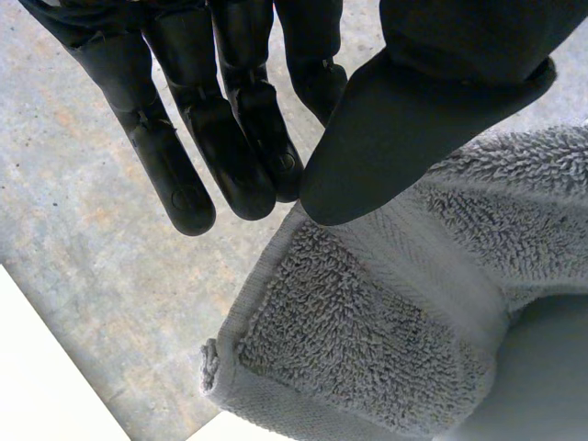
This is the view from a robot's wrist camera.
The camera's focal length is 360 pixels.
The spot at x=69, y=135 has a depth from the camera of 641 mm.
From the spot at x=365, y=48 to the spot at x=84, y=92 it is 543 mm.
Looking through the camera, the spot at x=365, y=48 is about 728 mm away.
